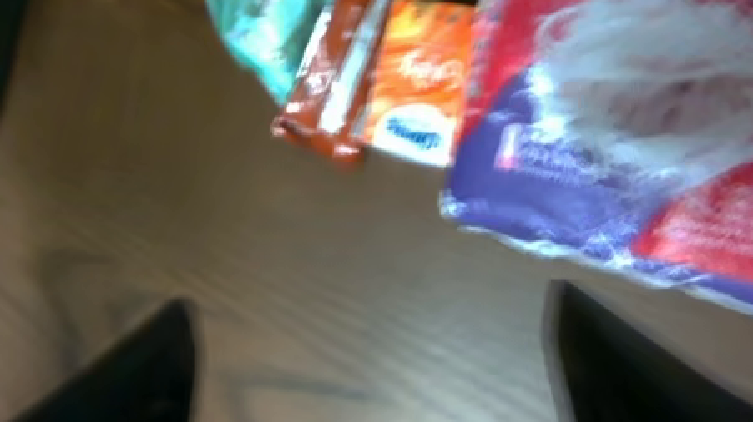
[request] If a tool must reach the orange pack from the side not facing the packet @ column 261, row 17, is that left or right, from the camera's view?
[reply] right
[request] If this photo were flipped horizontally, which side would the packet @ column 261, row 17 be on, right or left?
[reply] right
